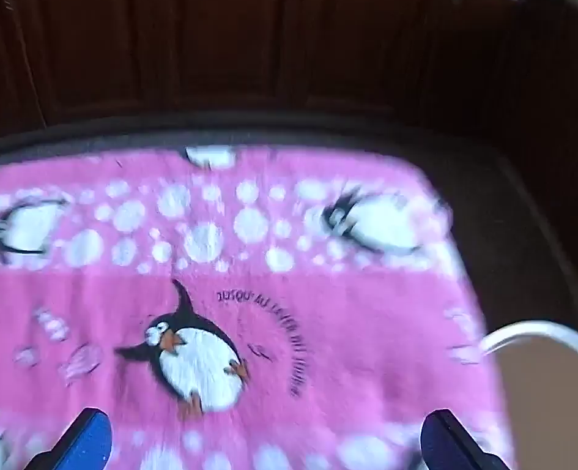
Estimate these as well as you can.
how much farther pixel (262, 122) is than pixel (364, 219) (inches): 40
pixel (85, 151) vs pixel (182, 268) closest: pixel (182, 268)
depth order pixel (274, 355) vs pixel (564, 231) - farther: pixel (564, 231)
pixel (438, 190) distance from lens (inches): 44
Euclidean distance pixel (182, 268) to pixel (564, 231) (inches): 47
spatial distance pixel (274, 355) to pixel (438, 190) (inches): 44
